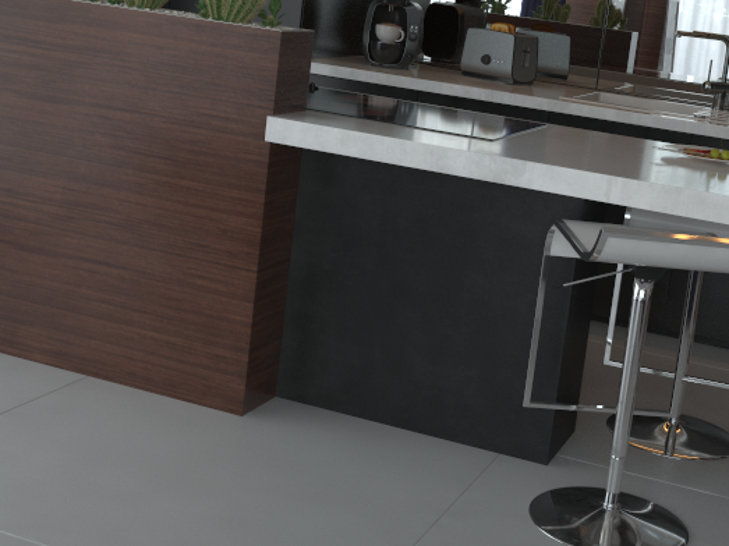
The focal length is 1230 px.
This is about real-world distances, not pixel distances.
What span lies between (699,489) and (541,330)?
54 centimetres

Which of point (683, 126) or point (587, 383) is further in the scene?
point (683, 126)

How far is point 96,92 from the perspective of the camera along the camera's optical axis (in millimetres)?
3146

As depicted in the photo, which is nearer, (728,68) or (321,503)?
(321,503)

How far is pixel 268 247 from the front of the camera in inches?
121

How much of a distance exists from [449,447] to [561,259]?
55 cm

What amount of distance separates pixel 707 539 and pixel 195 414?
4.12ft

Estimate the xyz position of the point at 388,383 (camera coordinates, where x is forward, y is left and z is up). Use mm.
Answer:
(3161, -62, -277)

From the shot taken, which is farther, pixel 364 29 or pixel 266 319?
pixel 364 29

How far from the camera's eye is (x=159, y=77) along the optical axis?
307cm

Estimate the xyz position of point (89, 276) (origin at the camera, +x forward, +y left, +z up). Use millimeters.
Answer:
(3254, 705, -5)

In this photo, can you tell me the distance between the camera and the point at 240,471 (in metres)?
2.83

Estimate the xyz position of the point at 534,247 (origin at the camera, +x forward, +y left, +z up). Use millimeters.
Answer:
(2936, -407, 61)

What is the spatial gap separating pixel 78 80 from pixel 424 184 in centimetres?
93

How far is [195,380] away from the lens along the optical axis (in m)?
3.18

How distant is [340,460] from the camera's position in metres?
2.94

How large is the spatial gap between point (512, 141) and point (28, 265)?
132 centimetres

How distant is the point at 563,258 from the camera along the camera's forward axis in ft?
9.55

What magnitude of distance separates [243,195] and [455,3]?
7.43 ft

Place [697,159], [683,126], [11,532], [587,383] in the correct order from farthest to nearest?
[683,126] > [587,383] > [697,159] > [11,532]

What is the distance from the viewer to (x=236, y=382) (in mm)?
3133

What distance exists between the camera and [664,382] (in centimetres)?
375

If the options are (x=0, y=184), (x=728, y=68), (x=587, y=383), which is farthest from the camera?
(x=728, y=68)
